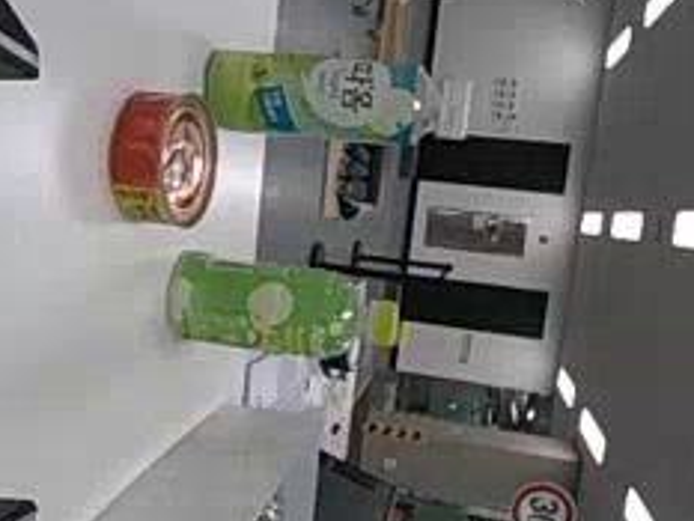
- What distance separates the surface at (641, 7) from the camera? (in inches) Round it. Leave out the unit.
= 295
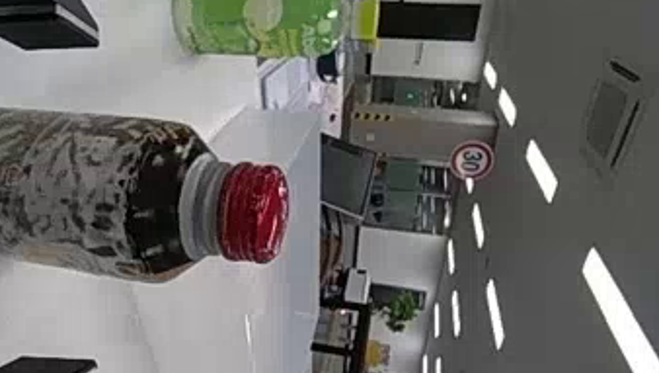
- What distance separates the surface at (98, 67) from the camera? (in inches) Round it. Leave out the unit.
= 9
